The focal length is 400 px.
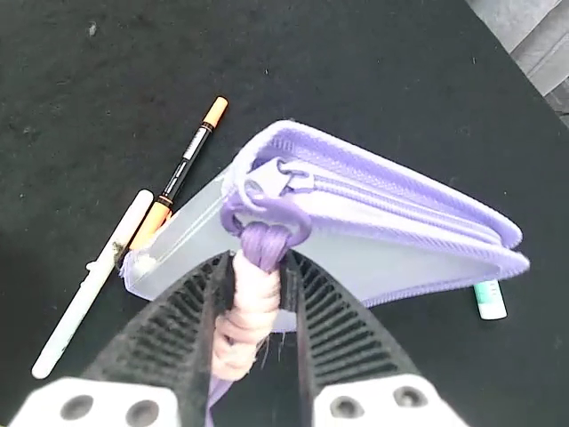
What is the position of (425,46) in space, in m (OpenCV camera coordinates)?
(0.125, -0.157, 0.377)

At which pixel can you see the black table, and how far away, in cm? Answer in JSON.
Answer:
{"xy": [90, 89], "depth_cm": 29.2}

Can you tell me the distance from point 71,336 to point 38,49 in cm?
20.2

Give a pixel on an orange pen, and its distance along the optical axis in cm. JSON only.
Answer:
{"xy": [182, 170], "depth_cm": 29.6}

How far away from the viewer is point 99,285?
27.1cm

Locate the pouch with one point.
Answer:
(373, 235)

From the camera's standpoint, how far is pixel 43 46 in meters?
0.286

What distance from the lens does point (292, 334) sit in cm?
30.0

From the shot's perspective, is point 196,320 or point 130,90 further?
point 130,90

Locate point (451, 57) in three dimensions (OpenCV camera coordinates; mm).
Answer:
(151, -148, 381)

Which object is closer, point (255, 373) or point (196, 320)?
point (196, 320)

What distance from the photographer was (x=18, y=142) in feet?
0.904

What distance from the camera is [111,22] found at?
0.309 m

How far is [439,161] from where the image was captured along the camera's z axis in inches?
14.07

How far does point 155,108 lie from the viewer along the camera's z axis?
304mm

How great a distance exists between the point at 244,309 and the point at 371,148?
24.4 cm

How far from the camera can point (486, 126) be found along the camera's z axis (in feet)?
1.231

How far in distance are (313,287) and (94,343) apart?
21.5cm

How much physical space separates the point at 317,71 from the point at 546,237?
257 mm

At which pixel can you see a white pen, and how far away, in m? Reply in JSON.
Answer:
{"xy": [90, 294], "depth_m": 0.267}

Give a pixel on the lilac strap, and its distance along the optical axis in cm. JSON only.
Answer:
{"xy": [253, 307], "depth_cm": 13.3}

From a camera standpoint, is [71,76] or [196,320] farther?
[71,76]
